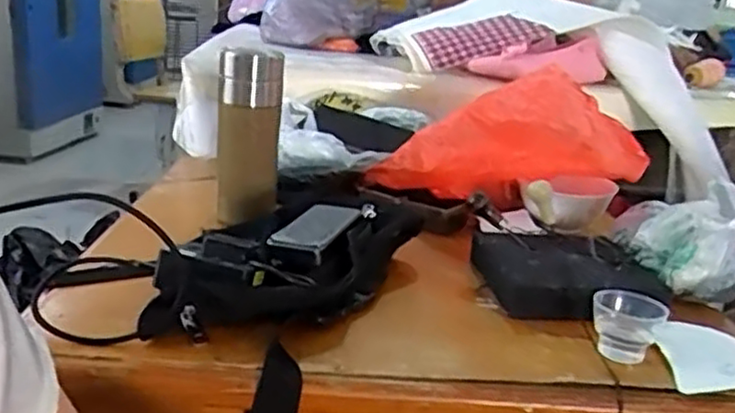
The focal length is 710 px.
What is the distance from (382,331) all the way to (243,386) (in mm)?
128

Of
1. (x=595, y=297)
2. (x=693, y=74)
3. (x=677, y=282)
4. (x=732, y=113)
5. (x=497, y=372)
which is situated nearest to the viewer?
(x=497, y=372)

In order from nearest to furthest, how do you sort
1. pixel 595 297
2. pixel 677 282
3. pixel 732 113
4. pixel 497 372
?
pixel 497 372 < pixel 595 297 < pixel 677 282 < pixel 732 113

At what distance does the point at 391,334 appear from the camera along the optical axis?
57.8cm

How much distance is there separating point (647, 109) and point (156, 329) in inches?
33.16

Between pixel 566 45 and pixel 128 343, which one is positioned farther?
pixel 566 45

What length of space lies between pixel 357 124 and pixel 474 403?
56.7 cm

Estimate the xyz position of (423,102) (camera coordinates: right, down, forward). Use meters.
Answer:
(0.081, -0.152, 1.037)

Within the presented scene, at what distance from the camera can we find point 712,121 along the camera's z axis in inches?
43.09

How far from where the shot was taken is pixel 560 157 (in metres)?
0.83

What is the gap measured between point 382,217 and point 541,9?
716 mm

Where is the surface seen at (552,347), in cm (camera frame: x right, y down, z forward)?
(15.0, 11.5, 57.8)

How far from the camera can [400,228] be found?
0.72 meters

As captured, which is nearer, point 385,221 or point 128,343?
point 128,343

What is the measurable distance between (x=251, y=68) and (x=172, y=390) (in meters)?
0.38

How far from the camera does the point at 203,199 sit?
1108 mm

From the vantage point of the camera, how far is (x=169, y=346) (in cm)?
53.1

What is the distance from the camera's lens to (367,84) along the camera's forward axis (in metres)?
1.10

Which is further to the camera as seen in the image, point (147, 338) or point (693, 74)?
point (693, 74)

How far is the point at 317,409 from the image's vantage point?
51.1 cm

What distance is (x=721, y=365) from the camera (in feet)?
1.81

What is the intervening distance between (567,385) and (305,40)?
986 millimetres

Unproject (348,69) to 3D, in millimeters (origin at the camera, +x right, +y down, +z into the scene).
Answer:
(-30, -217, 1126)
